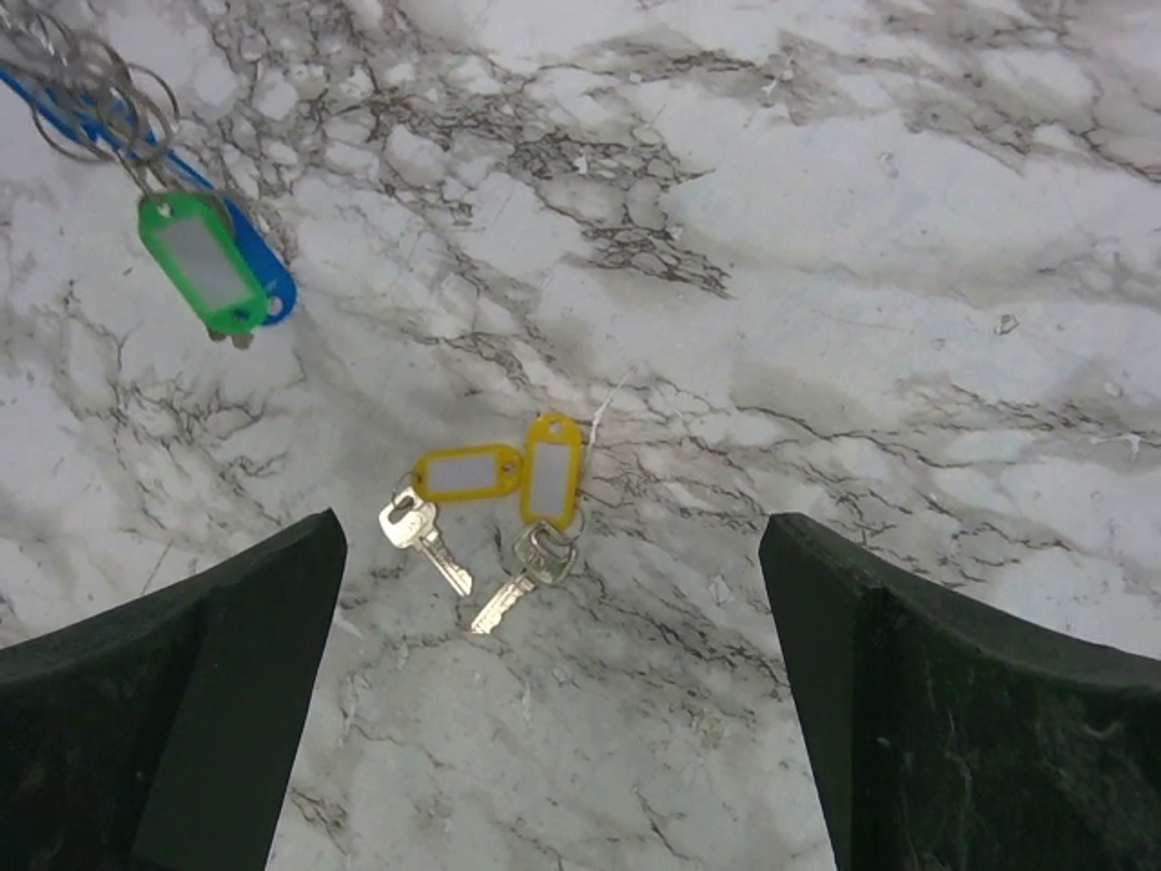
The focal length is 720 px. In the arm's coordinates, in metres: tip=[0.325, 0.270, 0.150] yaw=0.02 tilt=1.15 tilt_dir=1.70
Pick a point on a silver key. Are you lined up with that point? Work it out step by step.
Silver key: pixel (546, 554)
Spot straight below the gripper: (642, 571)
Offset right in the image ≈ -0.038 m
Offset up in the image ≈ 0.008 m
Image right, in the arm's axes = (cos(yaw), sin(yaw)) = (cos(0.02), sin(0.02)) = (1.000, 0.020)
Image up, in the arm's axes = (-sin(yaw), cos(yaw)) = (-0.020, 1.000)
Move = offset right × image right + offset up × image up = -0.038 × (1.000, 0.020) + 0.008 × (-0.020, 1.000) = (-0.038, 0.007) m
New position = tip + move = (0.325, 0.270) + (-0.038, 0.007) = (0.287, 0.277) m
Distance to move = √((-0.038)² + 0.007²) = 0.039 m
Lined up (within 0.02 m)? 0.039 ≥ 0.02, so no
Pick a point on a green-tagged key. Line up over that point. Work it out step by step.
Green-tagged key: pixel (187, 236)
Spot straight below the gripper: (642, 571)
Offset right in the image ≈ -0.115 m
Offset up in the image ≈ 0.090 m
Image right, in the arm's axes = (cos(yaw), sin(yaw)) = (cos(0.02), sin(0.02)) = (1.000, 0.020)
Image up, in the arm's axes = (-sin(yaw), cos(yaw)) = (-0.020, 1.000)
Move = offset right × image right + offset up × image up = -0.115 × (1.000, 0.020) + 0.090 × (-0.020, 1.000) = (-0.117, 0.088) m
New position = tip + move = (0.325, 0.270) + (-0.117, 0.088) = (0.208, 0.358) m
Distance to move = √((-0.117)² + 0.088²) = 0.146 m
Lined up before the move (within 0.02 m)? 0.146 ≥ 0.02, so no
